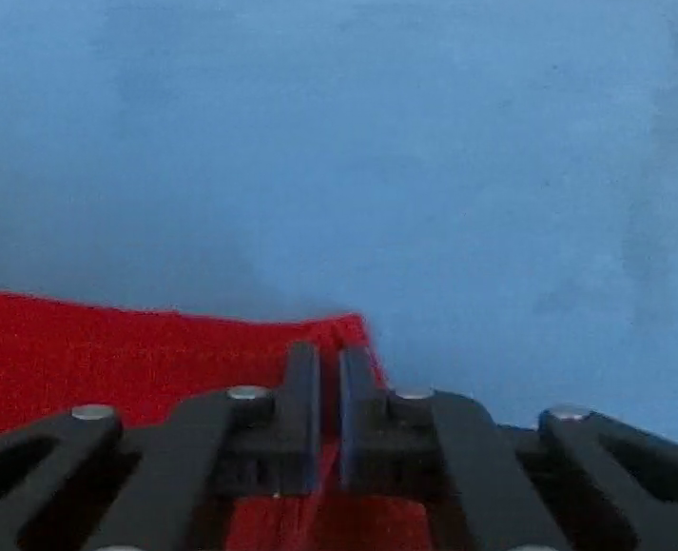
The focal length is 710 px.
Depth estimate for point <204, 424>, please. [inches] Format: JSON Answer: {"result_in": 3.5}
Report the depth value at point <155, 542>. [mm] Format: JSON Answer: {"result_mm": 63}
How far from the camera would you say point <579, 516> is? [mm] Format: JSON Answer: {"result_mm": 75}
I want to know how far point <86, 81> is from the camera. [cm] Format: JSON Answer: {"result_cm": 17.5}
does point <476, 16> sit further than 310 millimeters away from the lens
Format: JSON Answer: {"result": false}
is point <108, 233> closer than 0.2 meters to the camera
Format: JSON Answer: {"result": true}
